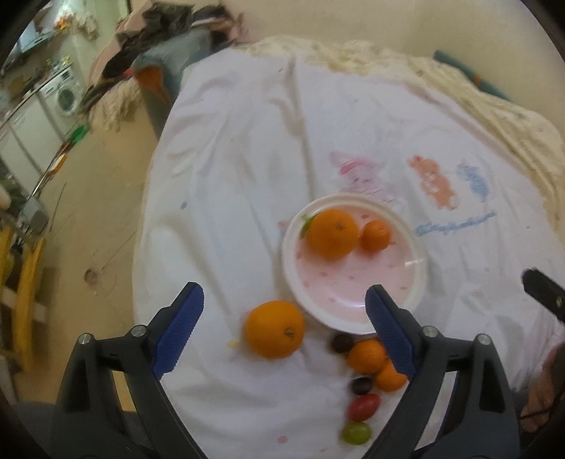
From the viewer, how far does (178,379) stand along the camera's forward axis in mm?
166

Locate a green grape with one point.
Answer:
(356, 433)

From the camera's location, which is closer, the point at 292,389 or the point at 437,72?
the point at 292,389

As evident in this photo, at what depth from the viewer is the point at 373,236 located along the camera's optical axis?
0.890 feet

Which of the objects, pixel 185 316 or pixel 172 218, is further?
pixel 172 218

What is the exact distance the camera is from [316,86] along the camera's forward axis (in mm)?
502

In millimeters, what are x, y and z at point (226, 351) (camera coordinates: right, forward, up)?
(-59, 195, -130)

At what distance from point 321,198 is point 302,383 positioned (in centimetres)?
24.1

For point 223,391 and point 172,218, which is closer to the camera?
point 223,391

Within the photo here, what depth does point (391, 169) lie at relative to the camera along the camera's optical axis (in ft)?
1.198

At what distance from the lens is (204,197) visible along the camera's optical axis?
284 millimetres

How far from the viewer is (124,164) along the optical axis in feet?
2.273

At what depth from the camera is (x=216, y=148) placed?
1.130 ft

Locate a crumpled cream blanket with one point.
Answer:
[459, 92]

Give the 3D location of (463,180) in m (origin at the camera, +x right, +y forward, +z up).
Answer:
(0.412, 0.364, 0.107)

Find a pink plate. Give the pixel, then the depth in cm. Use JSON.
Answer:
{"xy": [406, 290], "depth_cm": 24.6}

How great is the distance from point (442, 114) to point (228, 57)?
716 millimetres

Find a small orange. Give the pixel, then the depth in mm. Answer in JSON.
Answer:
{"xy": [375, 235], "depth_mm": 270}

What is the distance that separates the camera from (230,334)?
0.675 ft

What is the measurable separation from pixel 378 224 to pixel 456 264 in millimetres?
171

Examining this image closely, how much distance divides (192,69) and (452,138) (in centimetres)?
70.9

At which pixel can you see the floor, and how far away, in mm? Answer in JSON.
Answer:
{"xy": [106, 212], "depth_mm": 877}
